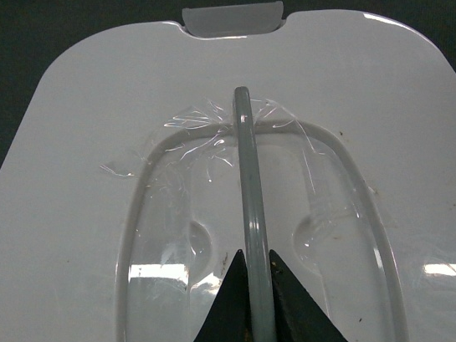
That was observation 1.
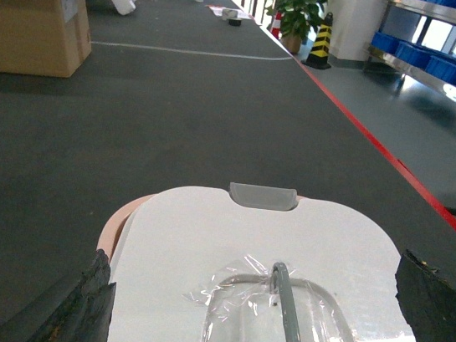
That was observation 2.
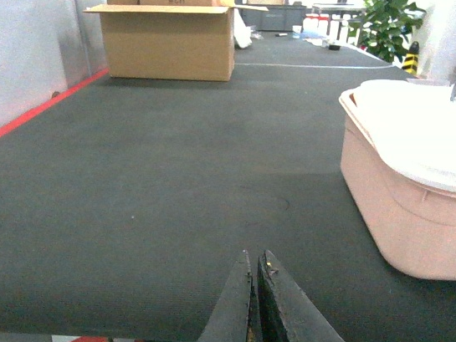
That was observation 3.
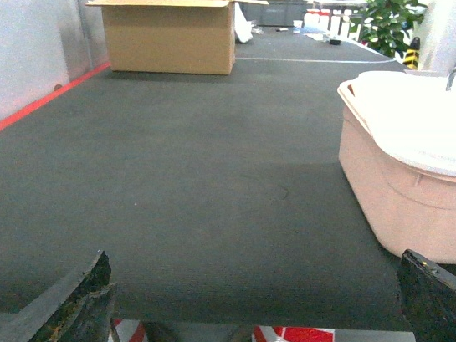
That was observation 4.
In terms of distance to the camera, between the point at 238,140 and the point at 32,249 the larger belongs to the point at 238,140.
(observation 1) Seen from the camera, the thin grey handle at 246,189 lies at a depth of 3 in.
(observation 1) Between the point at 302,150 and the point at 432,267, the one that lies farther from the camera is the point at 302,150.
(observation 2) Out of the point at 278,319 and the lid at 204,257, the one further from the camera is the lid at 204,257.
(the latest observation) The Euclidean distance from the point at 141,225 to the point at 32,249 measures 6 in.
